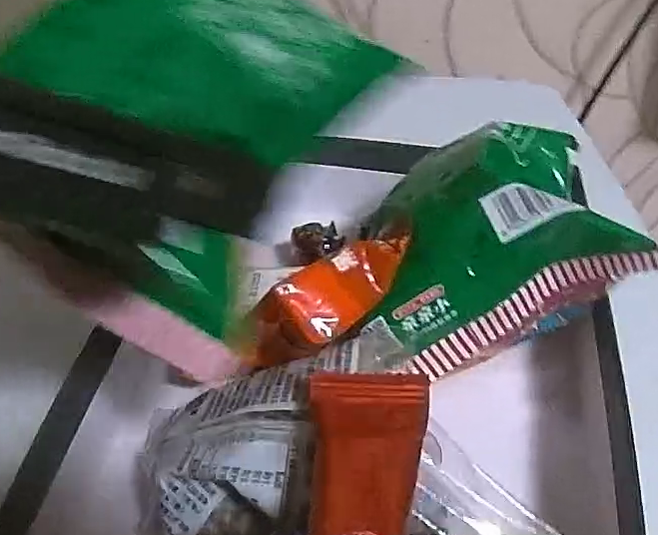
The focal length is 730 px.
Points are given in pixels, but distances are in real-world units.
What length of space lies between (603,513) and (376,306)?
0.10 meters

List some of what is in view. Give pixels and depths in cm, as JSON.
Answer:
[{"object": "green packet", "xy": [493, 232], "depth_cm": 22.8}, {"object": "tray", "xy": [24, 491], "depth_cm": 18.9}]

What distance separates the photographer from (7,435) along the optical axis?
0.25m

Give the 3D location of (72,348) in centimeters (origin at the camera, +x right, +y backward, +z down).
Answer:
(-10.3, -28.5, 3.0)

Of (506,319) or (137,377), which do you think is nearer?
(506,319)

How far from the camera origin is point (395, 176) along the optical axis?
13.63 inches

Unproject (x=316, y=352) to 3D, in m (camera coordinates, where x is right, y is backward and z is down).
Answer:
(-0.004, -0.212, 0.024)

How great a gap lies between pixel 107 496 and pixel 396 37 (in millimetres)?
491

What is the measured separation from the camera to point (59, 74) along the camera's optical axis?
15.7 centimetres

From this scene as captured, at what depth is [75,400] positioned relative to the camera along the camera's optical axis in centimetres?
21.7

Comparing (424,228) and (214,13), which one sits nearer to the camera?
(214,13)

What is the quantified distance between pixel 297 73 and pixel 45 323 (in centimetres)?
18.1

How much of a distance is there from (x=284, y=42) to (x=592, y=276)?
128 mm

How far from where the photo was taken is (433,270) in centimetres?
23.4

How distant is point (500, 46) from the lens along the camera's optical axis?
2.011 feet

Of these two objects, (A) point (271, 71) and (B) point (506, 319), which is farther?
(B) point (506, 319)

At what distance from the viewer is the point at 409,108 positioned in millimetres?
466

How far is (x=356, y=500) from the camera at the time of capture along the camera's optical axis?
0.12 meters
